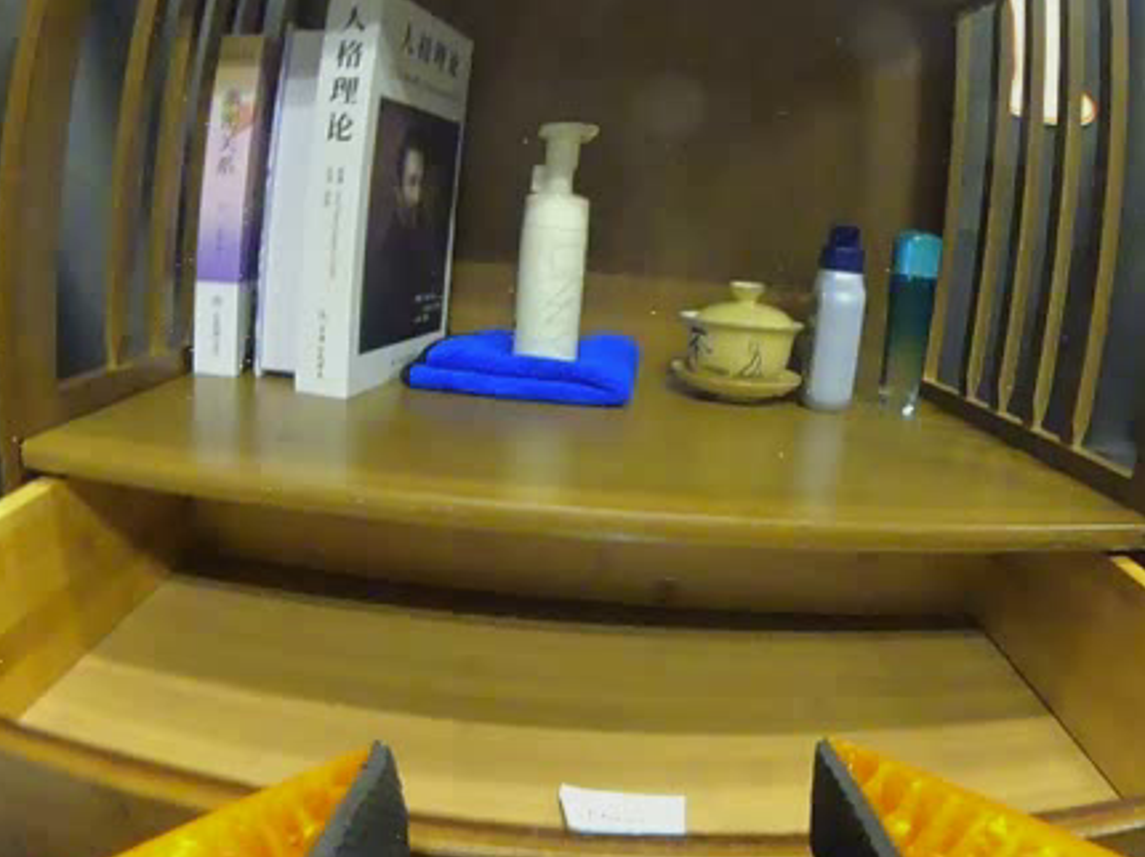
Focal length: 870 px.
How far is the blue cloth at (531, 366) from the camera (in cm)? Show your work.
Actual span ~ 13.4 cm
Endpoints: (420, 361), (638, 371)
Span in the image = sqrt((638 - 420)**2 + (371 - 361)**2) = 218 px
Depth = focal length * actual span / span in the image = 870 * 13.4 / 218 = 53.5 cm
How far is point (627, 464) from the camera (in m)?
0.401
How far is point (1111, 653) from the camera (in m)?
0.334
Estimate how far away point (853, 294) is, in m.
0.549
